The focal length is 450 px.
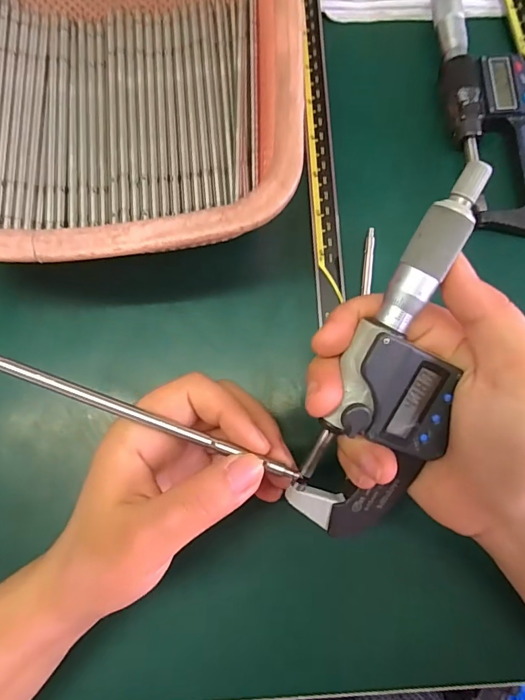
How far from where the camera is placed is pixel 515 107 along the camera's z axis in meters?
0.258

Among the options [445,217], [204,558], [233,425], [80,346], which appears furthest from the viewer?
[80,346]

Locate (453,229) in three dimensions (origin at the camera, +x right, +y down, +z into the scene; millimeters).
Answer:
(71, -44, 162)

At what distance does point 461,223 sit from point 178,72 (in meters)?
0.211

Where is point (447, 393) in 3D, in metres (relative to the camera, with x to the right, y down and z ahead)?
(0.075, 0.018, 0.176)

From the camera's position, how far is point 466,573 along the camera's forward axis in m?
0.234

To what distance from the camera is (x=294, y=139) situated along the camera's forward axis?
7.95 inches

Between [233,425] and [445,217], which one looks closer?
[445,217]

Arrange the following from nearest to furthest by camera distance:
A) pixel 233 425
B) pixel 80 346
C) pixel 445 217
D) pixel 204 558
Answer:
pixel 445 217, pixel 233 425, pixel 204 558, pixel 80 346

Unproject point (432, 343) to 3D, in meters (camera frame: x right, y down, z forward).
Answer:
(0.072, -0.002, 0.186)

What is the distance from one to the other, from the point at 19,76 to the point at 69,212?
9.6 cm

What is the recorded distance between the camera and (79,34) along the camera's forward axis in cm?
29.1

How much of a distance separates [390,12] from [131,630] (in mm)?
403

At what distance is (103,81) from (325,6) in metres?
0.153

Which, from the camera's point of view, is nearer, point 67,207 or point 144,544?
point 144,544

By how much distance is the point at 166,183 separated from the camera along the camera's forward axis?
26.3 centimetres

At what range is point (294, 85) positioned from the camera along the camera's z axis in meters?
0.206

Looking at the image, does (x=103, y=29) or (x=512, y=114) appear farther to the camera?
(x=103, y=29)

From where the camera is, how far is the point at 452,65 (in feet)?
0.869

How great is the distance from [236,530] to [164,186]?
0.659 feet

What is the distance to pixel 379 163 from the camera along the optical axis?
27.7 centimetres

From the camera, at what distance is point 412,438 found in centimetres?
18.0

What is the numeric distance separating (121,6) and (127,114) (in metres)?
0.077
